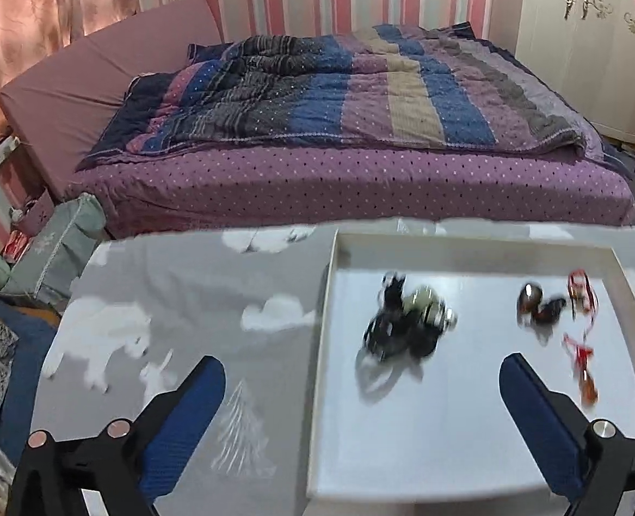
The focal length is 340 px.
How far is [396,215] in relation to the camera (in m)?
1.008

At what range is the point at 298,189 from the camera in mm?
987

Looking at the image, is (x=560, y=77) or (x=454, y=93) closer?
(x=454, y=93)

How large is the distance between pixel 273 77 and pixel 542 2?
5.844 feet

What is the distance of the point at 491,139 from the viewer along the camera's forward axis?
0.898m

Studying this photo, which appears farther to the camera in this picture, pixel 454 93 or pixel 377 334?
pixel 454 93

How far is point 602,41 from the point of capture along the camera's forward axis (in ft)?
4.348

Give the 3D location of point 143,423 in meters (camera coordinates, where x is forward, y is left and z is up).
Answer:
(0.071, 0.047, -0.042)

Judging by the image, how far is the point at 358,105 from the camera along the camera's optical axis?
1.079 meters

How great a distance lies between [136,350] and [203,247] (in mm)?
141

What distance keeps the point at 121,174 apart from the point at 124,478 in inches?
49.41

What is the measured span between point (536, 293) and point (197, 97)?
145.7cm

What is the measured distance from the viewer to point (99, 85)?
120.1 cm

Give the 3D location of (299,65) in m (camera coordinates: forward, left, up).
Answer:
(1.377, 0.106, 0.886)

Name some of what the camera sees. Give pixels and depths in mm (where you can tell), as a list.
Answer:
- pale green pendant [421,301]: 290 mm
- red cord necklace [581,294]
- bed [361,152]: 967 mm
- red knotted cord [585,375]
- cream wardrobe [600,27]: 1253 mm
- shallow white tray [325,354]

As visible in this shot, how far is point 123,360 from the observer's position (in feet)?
0.953

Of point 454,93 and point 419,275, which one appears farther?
point 454,93

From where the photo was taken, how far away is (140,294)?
0.343m
